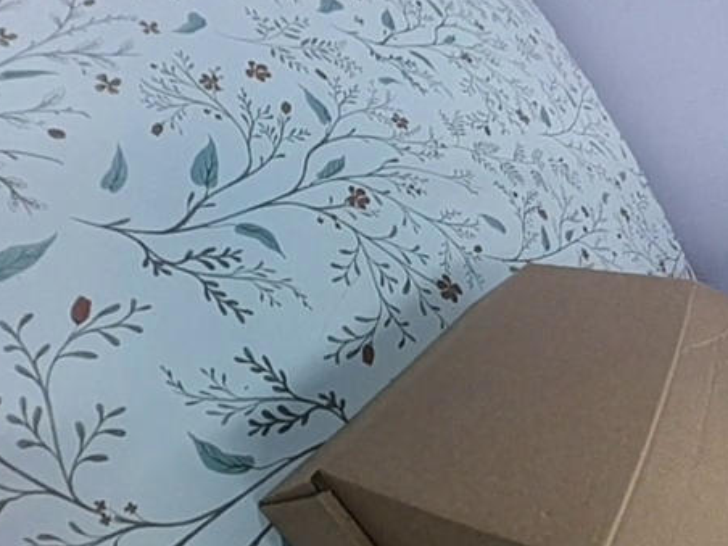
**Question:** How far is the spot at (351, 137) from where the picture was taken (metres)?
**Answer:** 0.326

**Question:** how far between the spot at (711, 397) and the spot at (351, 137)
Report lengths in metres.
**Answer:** 0.242

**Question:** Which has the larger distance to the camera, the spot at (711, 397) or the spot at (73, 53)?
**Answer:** spot at (73, 53)

